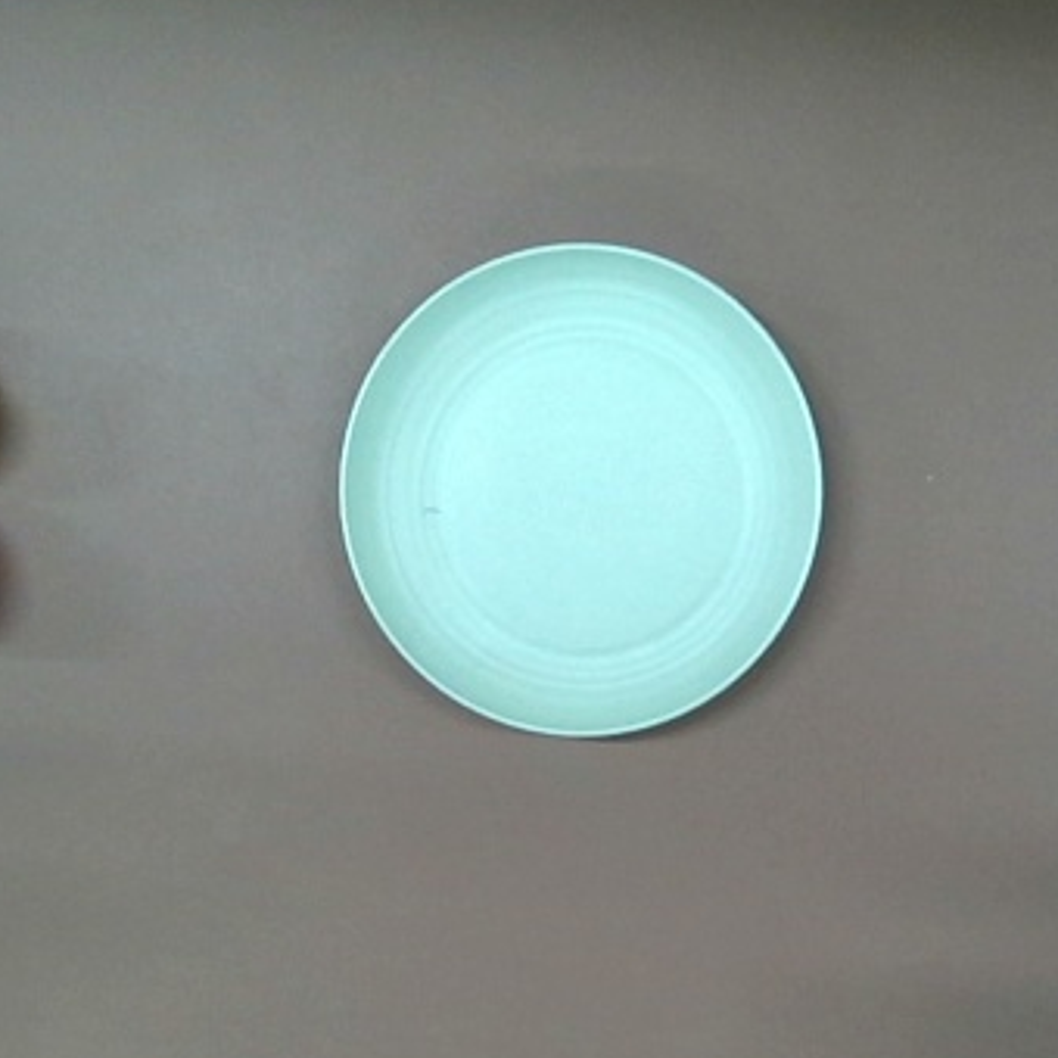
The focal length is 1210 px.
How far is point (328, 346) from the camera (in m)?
0.587
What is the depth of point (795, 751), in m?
0.594
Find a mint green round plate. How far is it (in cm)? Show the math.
Pixel: (580, 455)
Edges: (564, 732), (598, 247)
Apparent size = sqrt((598 - 564)^2 + (732 - 247)^2) = 486 px
Real size ≈ 22.8 cm
Distance = focal length * real size / apparent size = 1210 * 22.8 / 486 = 56.8 cm
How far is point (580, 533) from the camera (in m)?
0.585
